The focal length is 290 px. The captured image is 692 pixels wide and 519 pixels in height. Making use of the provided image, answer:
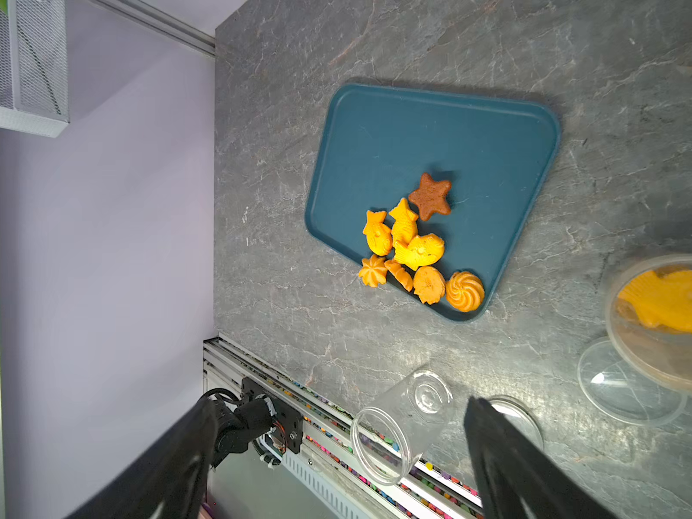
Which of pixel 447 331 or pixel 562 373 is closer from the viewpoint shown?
pixel 562 373

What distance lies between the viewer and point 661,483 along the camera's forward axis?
24.3 centimetres

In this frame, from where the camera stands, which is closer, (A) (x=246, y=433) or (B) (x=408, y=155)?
(B) (x=408, y=155)

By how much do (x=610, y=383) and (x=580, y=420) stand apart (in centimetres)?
4.3

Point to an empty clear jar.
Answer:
[403, 427]

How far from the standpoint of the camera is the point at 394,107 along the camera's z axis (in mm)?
376

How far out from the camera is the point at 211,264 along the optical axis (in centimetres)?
76.1

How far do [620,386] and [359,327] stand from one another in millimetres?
280

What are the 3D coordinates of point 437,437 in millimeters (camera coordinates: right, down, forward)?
(111, 201, 362)

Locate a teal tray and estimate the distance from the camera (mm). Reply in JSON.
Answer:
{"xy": [439, 135], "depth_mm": 340}

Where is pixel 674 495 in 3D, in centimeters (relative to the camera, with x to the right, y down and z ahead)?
(25.8, 17.4, 23.9)

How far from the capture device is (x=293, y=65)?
502 millimetres

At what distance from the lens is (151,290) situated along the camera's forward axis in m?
0.665

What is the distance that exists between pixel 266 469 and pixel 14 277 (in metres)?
0.582

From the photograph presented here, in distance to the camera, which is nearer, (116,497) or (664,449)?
(116,497)

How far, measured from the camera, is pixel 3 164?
0.481m

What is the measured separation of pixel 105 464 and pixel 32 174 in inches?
22.78

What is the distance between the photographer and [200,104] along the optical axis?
70.0 centimetres

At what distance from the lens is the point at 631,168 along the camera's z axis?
0.792ft
